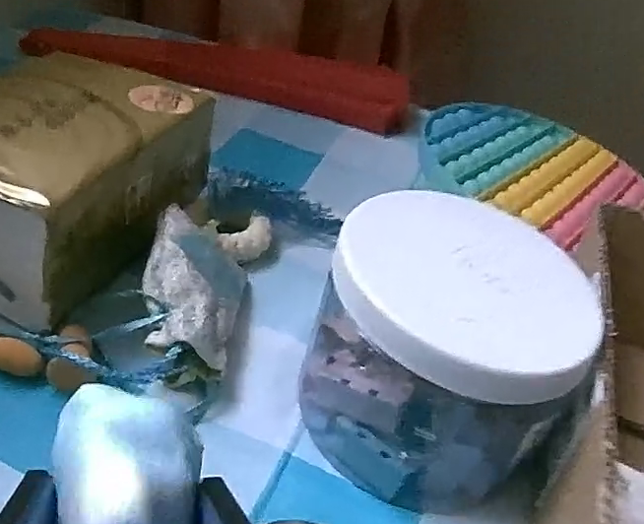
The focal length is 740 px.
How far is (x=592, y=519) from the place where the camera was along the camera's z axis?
18.2cm

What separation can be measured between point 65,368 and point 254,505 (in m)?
0.082

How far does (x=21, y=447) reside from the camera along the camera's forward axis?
220mm

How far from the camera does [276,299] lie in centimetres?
31.5

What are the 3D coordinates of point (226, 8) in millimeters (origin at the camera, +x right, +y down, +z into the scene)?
(-75, -223, 615)

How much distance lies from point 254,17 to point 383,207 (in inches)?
15.47

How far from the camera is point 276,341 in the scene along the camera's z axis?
294 millimetres

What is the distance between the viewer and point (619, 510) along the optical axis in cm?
18.1

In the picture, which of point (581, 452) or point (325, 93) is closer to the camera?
point (581, 452)

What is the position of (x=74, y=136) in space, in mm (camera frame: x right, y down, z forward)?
(-95, -50, 272)

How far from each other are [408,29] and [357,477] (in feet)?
2.228

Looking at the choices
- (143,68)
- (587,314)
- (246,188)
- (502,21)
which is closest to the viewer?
(587,314)

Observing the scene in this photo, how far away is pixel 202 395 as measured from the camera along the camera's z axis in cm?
26.0

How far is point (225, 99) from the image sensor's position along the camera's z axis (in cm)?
47.3

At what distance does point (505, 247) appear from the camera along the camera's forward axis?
0.258 meters

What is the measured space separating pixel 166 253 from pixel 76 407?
13.9 centimetres

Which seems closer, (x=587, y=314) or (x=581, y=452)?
(x=581, y=452)

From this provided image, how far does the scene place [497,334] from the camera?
0.717 feet

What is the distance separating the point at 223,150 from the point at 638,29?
0.884m

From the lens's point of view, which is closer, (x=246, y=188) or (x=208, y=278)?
(x=208, y=278)

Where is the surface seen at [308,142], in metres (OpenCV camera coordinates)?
(-0.007, -0.073, 0.448)

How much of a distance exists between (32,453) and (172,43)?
0.351 metres

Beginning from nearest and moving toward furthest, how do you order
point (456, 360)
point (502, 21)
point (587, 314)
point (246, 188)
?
point (456, 360) → point (587, 314) → point (246, 188) → point (502, 21)
